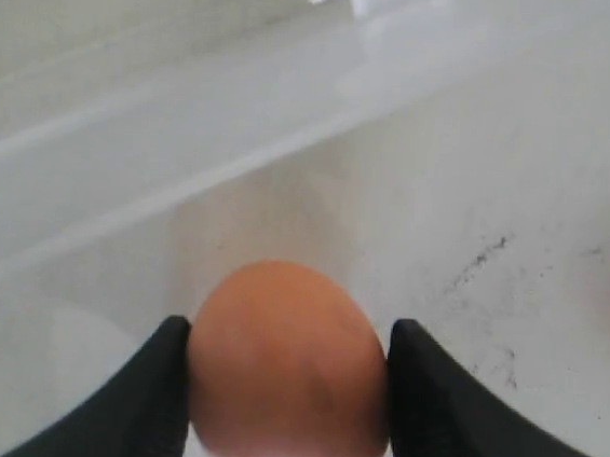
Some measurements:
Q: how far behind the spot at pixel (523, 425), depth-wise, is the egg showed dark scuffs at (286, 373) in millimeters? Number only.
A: 25
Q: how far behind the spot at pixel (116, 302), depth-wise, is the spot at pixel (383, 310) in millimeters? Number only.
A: 27
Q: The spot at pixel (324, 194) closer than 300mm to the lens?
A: yes
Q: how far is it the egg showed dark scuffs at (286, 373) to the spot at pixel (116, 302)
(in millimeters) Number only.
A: 48
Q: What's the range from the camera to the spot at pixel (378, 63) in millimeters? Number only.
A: 124
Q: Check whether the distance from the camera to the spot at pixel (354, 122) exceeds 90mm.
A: yes
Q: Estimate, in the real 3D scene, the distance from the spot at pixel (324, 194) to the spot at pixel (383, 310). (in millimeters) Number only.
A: 42
